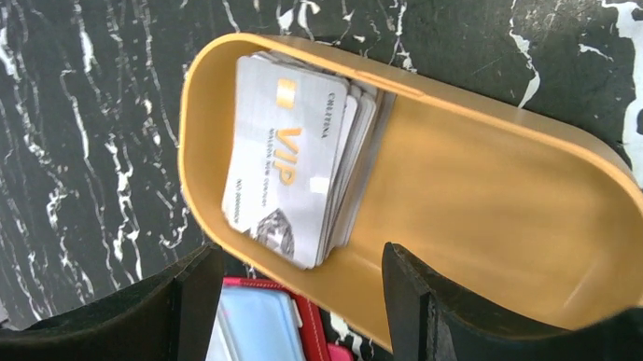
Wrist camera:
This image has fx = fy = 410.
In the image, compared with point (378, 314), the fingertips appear higher.
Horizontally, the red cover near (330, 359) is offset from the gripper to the right.
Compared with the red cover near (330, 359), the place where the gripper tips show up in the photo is higher.
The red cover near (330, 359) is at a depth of 247 millimeters.
